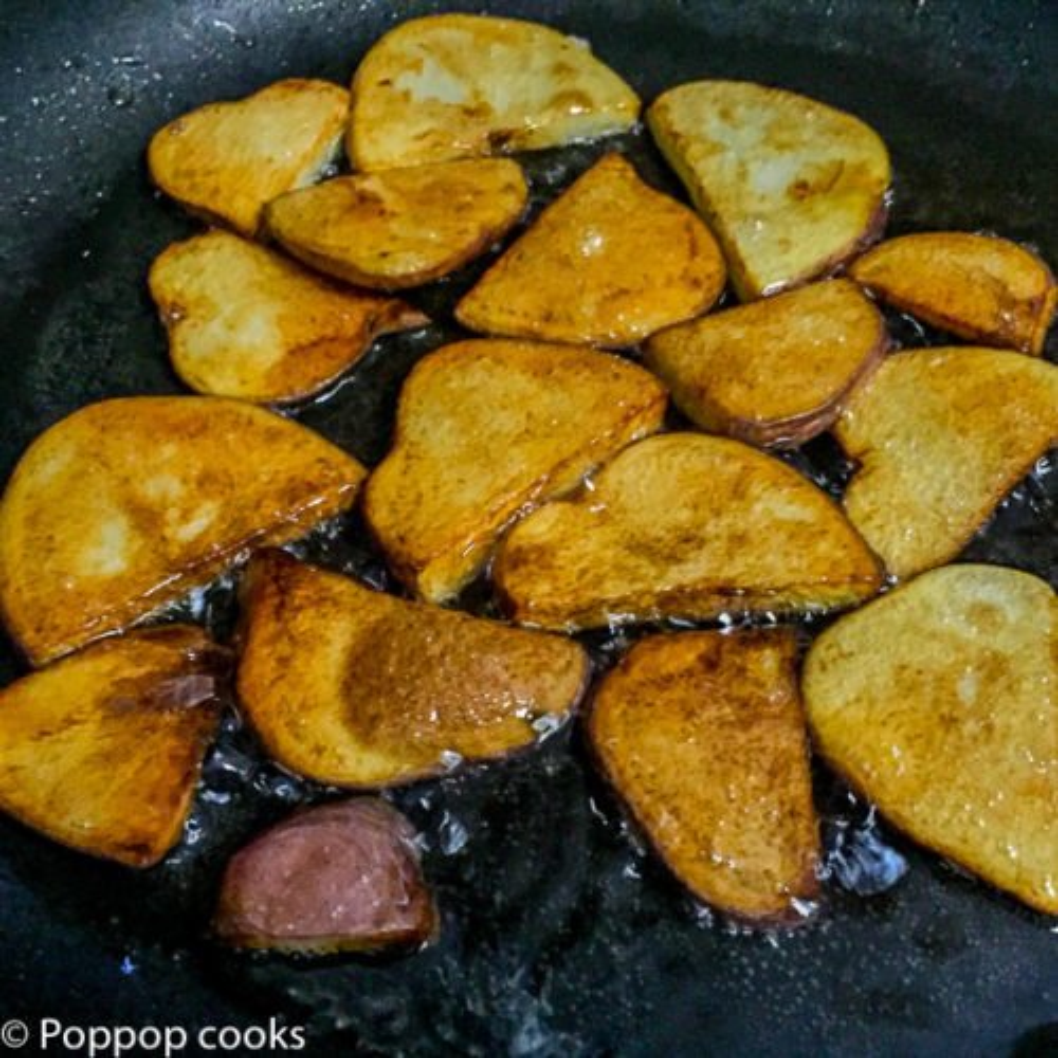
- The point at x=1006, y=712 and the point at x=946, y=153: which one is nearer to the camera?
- the point at x=1006, y=712
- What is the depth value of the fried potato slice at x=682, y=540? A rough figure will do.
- The depth is 14 inches.
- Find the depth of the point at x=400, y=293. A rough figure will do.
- Looks like 16 inches.
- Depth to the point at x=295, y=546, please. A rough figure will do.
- That's 15 inches.
